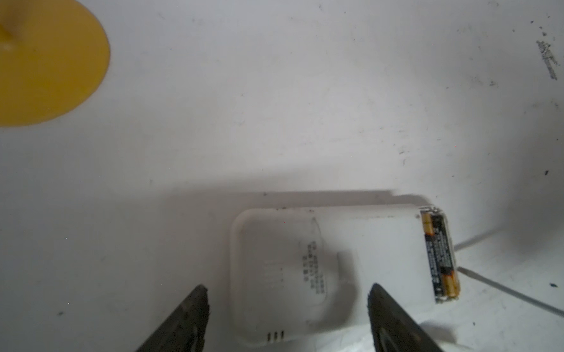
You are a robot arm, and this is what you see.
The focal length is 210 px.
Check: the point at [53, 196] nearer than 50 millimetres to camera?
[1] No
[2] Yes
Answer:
[1] No
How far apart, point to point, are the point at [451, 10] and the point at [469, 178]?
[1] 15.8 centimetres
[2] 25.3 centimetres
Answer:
[1] 15.8 centimetres
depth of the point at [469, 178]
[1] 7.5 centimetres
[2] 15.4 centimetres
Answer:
[2] 15.4 centimetres
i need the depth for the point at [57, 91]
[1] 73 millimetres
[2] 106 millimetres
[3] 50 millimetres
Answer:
[2] 106 millimetres
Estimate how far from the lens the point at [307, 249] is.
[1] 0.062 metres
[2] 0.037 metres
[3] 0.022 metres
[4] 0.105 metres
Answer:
[4] 0.105 metres
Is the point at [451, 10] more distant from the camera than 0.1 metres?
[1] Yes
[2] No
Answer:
[1] Yes
